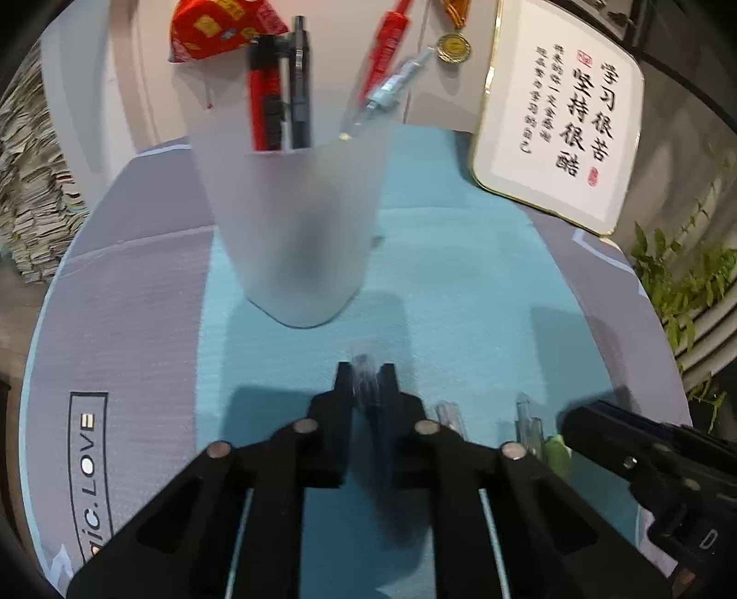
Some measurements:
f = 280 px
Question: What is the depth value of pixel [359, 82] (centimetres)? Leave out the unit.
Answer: 8.1

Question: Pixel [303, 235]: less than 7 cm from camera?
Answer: No.

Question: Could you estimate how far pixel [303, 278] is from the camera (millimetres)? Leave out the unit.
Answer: 109

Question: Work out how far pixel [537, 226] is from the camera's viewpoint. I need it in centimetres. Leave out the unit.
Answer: 21.6

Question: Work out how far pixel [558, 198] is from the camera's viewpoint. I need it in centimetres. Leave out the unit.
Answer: 22.1

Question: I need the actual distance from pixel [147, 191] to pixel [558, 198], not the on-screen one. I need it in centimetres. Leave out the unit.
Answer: 39.8

